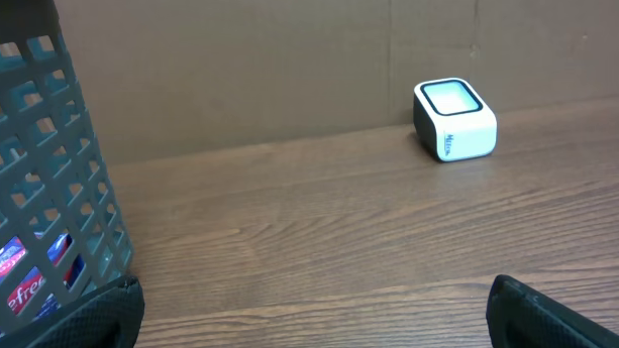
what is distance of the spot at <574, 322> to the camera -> ~6.6 centimetres
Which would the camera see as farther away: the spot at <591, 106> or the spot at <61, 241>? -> the spot at <591, 106>
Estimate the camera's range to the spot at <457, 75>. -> ~59.5 centimetres
